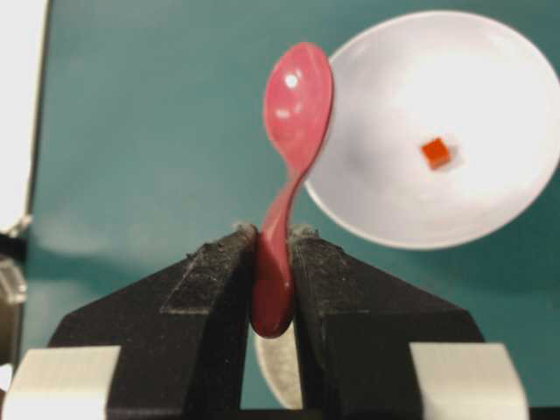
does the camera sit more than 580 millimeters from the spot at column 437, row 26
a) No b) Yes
a
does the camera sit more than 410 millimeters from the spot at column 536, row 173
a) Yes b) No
b
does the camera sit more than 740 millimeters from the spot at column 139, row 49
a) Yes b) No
b
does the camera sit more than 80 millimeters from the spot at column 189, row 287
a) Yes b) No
a
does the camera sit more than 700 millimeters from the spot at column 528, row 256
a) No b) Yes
a
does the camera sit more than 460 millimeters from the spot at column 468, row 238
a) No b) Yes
a
